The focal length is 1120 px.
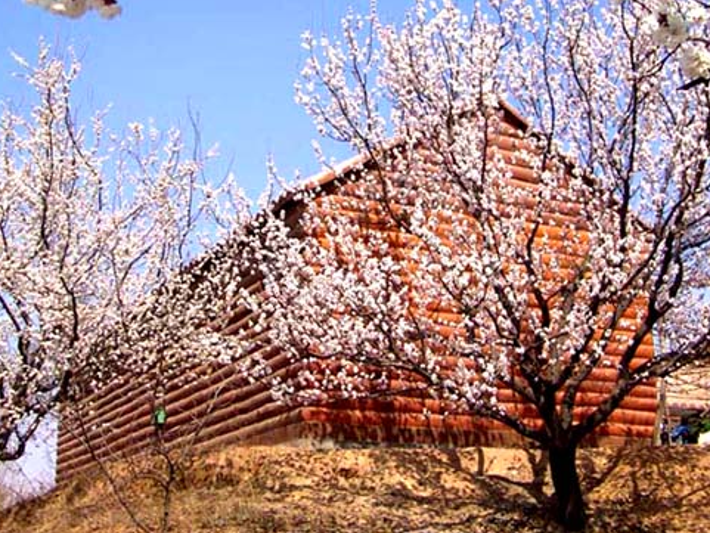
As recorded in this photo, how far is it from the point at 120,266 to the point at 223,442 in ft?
10.4

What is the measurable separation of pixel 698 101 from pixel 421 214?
11.8 ft

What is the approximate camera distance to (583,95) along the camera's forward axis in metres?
13.8

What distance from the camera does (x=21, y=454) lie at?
1705 centimetres

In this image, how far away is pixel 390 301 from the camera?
13651mm

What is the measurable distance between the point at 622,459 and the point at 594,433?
1.07m

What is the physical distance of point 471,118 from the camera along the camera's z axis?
14545 mm

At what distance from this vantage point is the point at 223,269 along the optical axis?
16604mm

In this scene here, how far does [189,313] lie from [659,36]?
12.5 meters

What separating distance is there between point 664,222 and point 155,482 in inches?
297

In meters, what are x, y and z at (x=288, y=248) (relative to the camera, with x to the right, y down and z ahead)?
(-0.87, -0.23, 14.80)

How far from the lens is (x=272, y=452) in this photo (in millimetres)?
14513

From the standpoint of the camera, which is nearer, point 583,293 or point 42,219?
point 583,293

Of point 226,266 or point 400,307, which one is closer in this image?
point 400,307

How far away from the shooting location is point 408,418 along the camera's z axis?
1511 centimetres

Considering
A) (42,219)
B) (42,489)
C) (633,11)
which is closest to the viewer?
(633,11)

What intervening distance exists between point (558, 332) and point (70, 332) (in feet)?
24.6

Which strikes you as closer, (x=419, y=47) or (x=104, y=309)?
(x=419, y=47)

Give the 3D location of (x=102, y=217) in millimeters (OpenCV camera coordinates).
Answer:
(-3859, -748, 17381)

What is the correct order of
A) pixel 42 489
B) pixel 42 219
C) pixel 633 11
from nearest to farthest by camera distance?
pixel 633 11, pixel 42 219, pixel 42 489

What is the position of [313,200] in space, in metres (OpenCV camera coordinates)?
(-0.55, -0.89, 15.12)

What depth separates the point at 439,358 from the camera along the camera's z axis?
13.7m

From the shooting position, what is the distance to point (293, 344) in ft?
46.9
